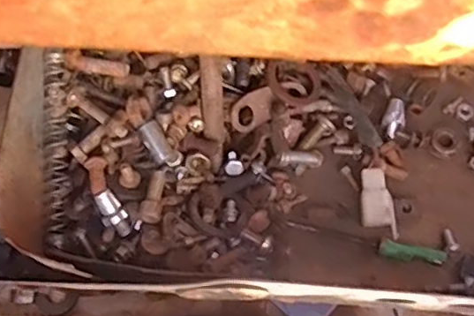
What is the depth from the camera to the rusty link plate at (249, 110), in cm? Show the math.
Edge pixels: (230, 123), (273, 97)
Actual size across the line of sight ~ 2.9 cm
Size in the image = sqrt((273 - 230)**2 + (123 - 97)**2) = 50 px
Focal length ~ 600 px
Depth = focal length * actual size / size in the image = 600 * 2.9 / 50 = 34.8 cm
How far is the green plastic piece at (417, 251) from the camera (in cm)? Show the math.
Edge pixels: (378, 247), (446, 260)
Actual size across the line of sight ~ 3.7 cm
Size in the image = sqrt((446 - 378)**2 + (260 - 247)**2) = 69 px
Depth = focal length * actual size / size in the image = 600 * 3.7 / 69 = 32.2 cm
